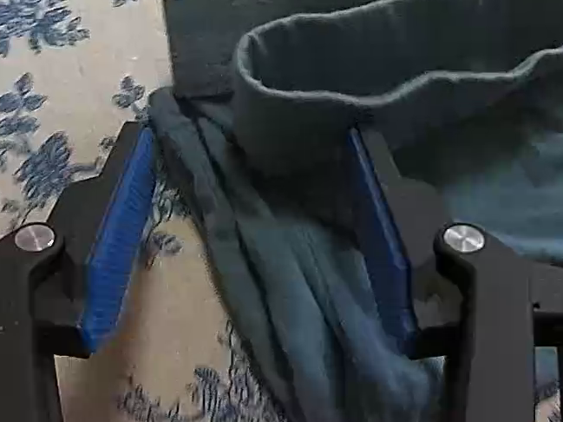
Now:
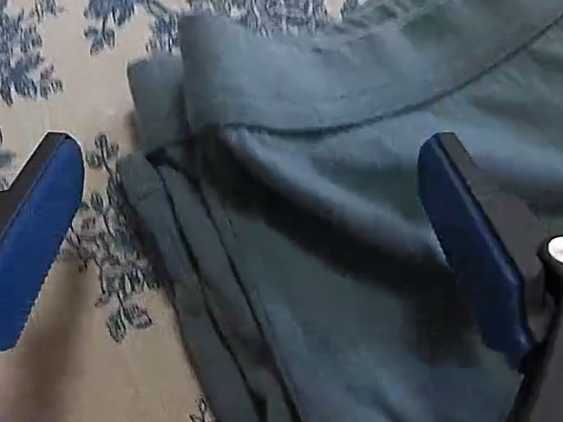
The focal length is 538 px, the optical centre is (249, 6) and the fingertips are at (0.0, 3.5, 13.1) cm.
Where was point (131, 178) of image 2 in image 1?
[157, 116]
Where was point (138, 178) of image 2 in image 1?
[163, 115]
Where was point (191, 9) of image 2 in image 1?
out of view
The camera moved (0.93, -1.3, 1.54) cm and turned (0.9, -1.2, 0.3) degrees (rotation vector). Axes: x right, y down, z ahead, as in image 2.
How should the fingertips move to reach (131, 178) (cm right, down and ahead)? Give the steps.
Same point in image 1: (157, 116)
Lens distortion: too large to triangulate
Depth by eye ≈ 14.1 cm
Right of the camera ≈ -3.3 cm
Down from the camera ≈ 4.8 cm
From the fingertips = (right, down, depth) − fingertips = (-3.3, 4.8, 14.1) − (0.0, 3.5, 13.1) = (-3.3, 1.3, 1.0) cm
Between the fingers? maybe
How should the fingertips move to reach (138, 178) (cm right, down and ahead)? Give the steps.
Same point in image 1: (163, 115)
Lens distortion: too large to triangulate
Depth by eye ≈ 14.0 cm
Right of the camera ≈ -3.0 cm
Down from the camera ≈ 4.7 cm
From the fingertips = (right, down, depth) − fingertips = (-3.0, 4.7, 14.0) − (0.0, 3.5, 13.1) = (-3.0, 1.2, 0.9) cm
Between the fingers? maybe
